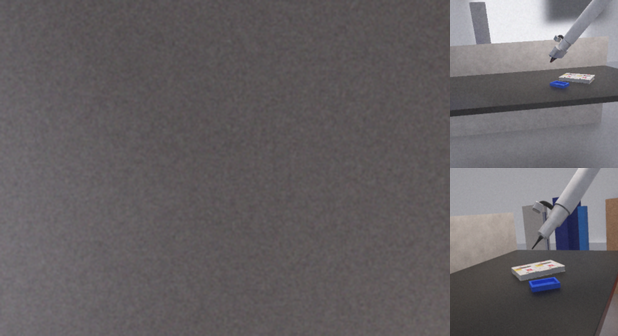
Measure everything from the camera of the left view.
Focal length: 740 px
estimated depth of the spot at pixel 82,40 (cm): 35
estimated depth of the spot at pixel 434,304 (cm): 25
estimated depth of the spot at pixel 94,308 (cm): 28
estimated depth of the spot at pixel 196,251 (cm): 28
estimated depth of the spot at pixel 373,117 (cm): 29
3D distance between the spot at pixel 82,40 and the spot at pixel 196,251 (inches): 5
